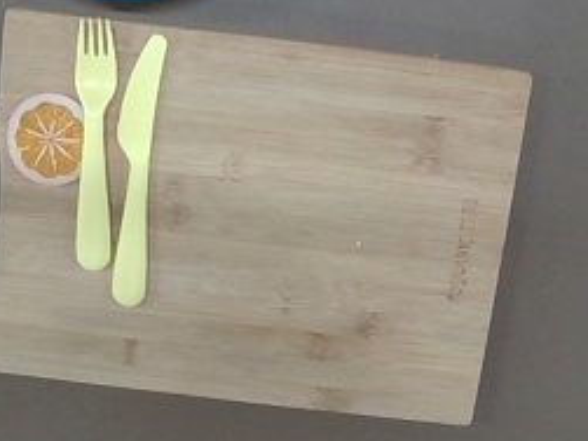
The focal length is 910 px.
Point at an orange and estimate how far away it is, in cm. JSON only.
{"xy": [43, 137], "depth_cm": 56.6}
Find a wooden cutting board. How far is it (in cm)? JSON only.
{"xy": [333, 184], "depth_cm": 57.6}
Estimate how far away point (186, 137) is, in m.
0.571
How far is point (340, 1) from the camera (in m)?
0.569
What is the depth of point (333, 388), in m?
0.601
